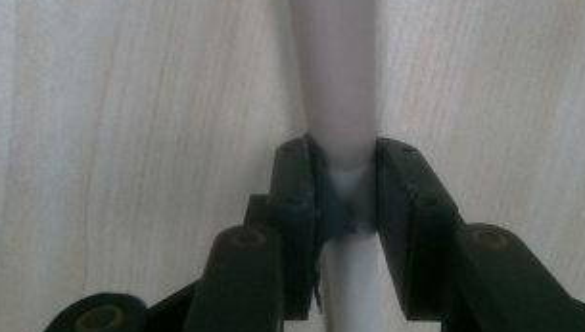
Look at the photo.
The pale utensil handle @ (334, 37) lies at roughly 81 mm from the camera.
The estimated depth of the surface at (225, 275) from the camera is 63 mm.
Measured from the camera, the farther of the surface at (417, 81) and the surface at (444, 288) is the surface at (417, 81).
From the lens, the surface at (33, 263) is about 115 mm away.
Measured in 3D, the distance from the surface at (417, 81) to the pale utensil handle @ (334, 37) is 37 mm.
